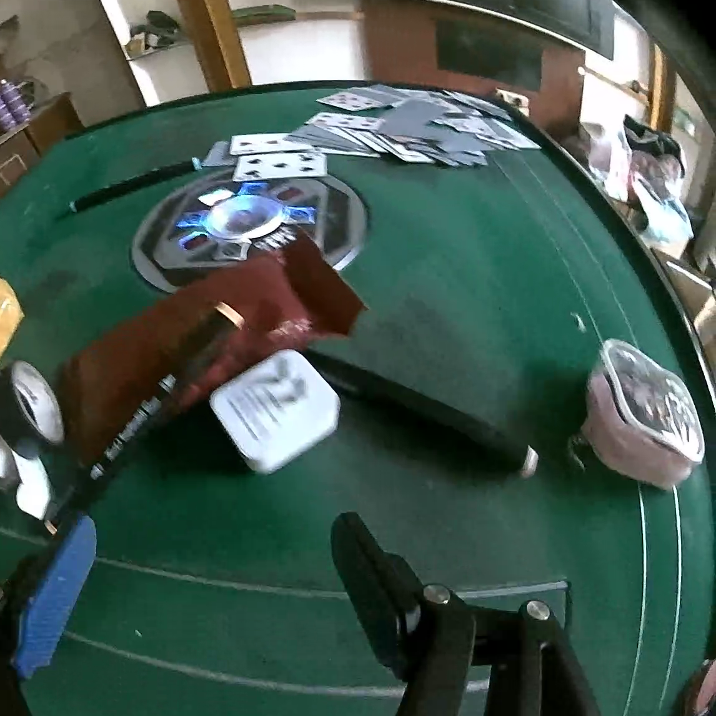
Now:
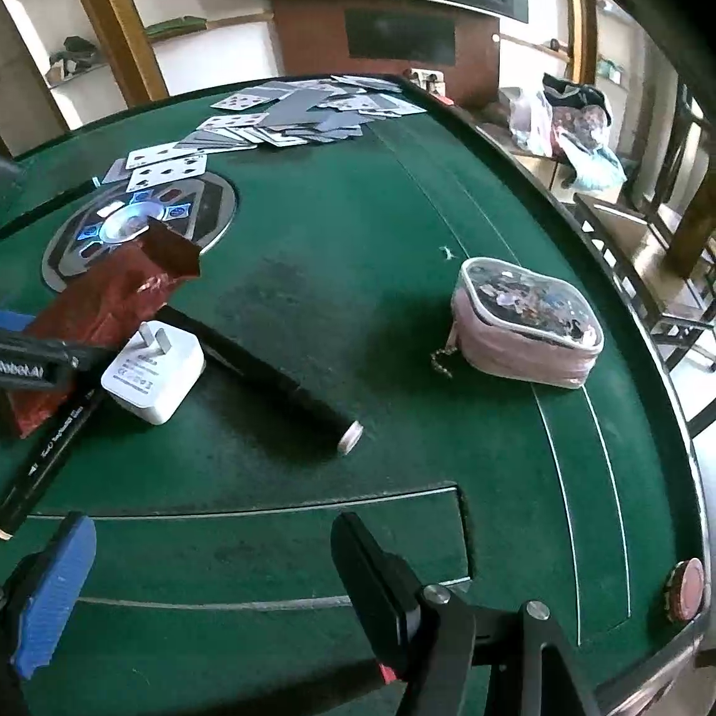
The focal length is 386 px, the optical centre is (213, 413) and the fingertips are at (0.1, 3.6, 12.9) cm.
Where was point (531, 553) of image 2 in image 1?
[609, 650]
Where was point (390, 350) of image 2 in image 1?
[528, 426]
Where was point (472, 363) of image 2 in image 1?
[599, 455]
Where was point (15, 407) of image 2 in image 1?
[105, 430]
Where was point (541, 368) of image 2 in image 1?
[655, 471]
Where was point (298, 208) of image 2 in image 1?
[431, 239]
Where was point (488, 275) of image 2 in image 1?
[624, 364]
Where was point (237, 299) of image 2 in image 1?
[376, 336]
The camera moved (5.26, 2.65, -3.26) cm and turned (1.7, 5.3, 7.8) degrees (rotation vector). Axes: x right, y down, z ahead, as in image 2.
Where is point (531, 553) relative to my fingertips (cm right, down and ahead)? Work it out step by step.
Match in image 1: (609, 650)
Lens distortion: too large to triangulate
Estimated depth ≈ 13.2 cm
Right of the camera ≈ 15.7 cm
Down from the camera ≈ 6.9 cm
Offset = (right, down, depth) - fingertips = (15.7, 6.9, 13.2) - (0.1, 3.6, 12.9) = (15.6, 3.3, 0.3) cm
Is that point where the fingertips would close? no
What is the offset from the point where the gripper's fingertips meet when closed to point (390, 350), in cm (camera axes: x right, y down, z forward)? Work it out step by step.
Match in image 1: (528, 426)
Lens distortion: too large to triangulate
Estimated depth ≈ 20.1 cm
Right of the camera ≈ 10.1 cm
Down from the camera ≈ -3.6 cm
Offset = (right, down, depth) - fingertips = (10.1, -3.6, 20.1) - (0.1, 3.6, 12.9) = (10.0, -7.2, 7.2) cm
Is that point where the fingertips would close? no
